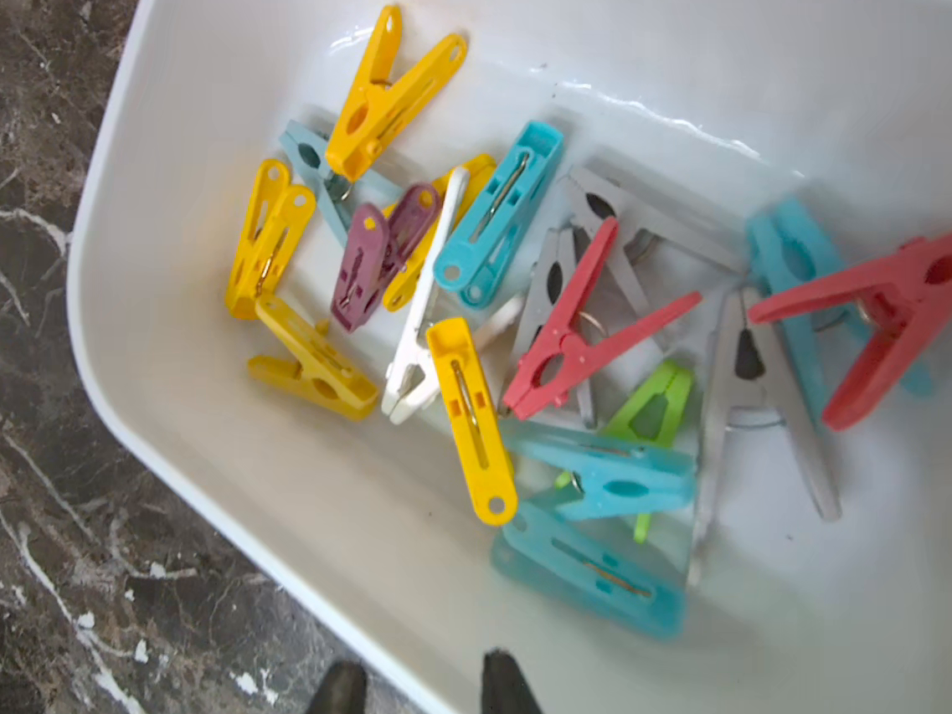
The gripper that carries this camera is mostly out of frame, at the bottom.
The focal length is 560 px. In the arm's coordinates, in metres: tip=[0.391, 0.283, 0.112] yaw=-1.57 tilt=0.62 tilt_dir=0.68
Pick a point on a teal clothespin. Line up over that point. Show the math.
Teal clothespin: at (614, 578)
Going straight down, the gripper lands at: (526, 562)
Offset right in the image ≈ 0.023 m
Offset up in the image ≈ -0.004 m
Image right, in the arm's axes = (cos(yaw), sin(yaw)) = (cos(-1.57), sin(-1.57)) = (0.001, -1.000)
Image up, in the arm's axes = (-sin(yaw), cos(yaw)) = (1.000, 0.001)
Move = offset right × image right + offset up × image up = 0.023 × (0.001, -1.000) + (-0.004) × (1.000, 0.001) = (-0.004, -0.023) m
Goal = tip + move = (0.391, 0.283) + (-0.004, -0.023) = (0.387, 0.260) m
Length of the move = √((-0.004)² + (-0.023)²) = 0.023 m
Lined up already (within 0.02 m)? 0.023 ≥ 0.02, so no
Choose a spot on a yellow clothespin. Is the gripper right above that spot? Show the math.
Yellow clothespin: at (463, 387)
Going straight down, the gripper lands at: (526, 562)
Offset right in the image ≈ -0.017 m
Offset up in the image ≈ 0.047 m
Image right, in the arm's axes = (cos(yaw), sin(yaw)) = (cos(-1.57), sin(-1.57)) = (0.001, -1.000)
Image up, in the arm's axes = (-sin(yaw), cos(yaw)) = (1.000, 0.001)
Move = offset right × image right + offset up × image up = -0.017 × (0.001, -1.000) + 0.047 × (1.000, 0.001) = (0.047, 0.017) m
Goal = tip + move = (0.391, 0.283) + (0.047, 0.017) = (0.438, 0.300) m
Length of the move = √(0.047² + 0.017²) = 0.050 m
Lined up (within 0.02 m)? 0.050 ≥ 0.02, so no
